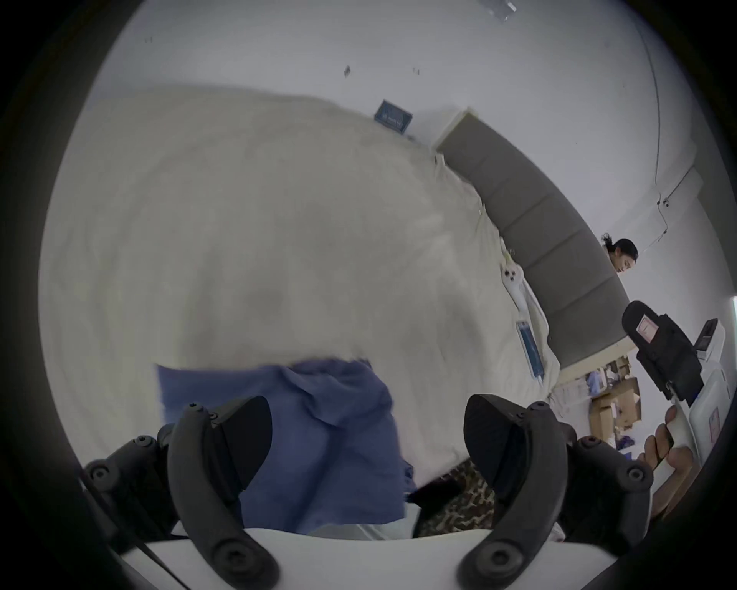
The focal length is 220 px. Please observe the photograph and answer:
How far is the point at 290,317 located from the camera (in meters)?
0.226

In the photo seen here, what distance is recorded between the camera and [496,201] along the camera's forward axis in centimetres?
66.3

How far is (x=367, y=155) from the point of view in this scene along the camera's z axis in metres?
0.498

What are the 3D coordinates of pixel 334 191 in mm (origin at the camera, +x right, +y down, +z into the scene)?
(-62, -185, 355)

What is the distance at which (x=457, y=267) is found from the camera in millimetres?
432

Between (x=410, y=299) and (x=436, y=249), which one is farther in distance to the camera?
(x=436, y=249)

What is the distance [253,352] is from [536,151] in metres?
1.892

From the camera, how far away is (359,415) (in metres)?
0.202

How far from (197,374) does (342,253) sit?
0.764 feet

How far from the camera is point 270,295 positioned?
0.224 meters

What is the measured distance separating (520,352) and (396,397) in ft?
1.227

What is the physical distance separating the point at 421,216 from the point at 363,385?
1.267 ft

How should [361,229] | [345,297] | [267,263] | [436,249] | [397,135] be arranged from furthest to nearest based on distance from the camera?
[397,135] > [436,249] > [361,229] > [345,297] > [267,263]

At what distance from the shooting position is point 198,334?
6.57 inches

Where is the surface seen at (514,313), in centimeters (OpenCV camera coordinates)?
(38.4, 4.6, 49.3)

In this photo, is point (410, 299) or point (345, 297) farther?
point (410, 299)

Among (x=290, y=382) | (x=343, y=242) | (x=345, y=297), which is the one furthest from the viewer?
(x=343, y=242)

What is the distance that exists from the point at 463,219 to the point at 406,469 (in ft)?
2.004

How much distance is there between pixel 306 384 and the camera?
18.9cm

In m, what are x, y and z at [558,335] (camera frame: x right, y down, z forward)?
(0.551, 0.117, 0.471)

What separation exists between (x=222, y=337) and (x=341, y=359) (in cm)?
12.9

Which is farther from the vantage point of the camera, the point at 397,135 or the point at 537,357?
the point at 397,135

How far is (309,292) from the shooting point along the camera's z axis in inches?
9.83
